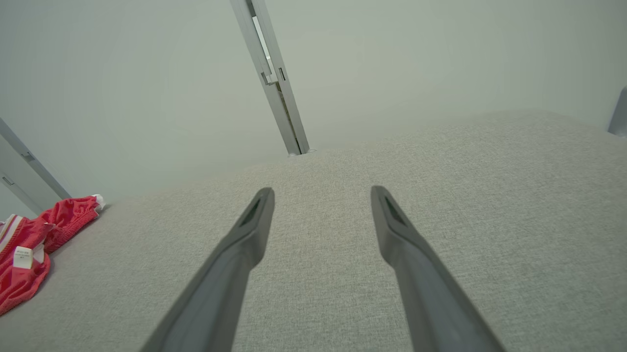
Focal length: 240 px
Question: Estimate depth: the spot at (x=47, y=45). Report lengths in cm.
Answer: ~66.3 centimeters

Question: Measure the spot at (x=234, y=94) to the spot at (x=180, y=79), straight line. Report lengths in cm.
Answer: ~16.5 centimeters

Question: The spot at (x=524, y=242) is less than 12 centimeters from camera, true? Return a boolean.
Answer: false

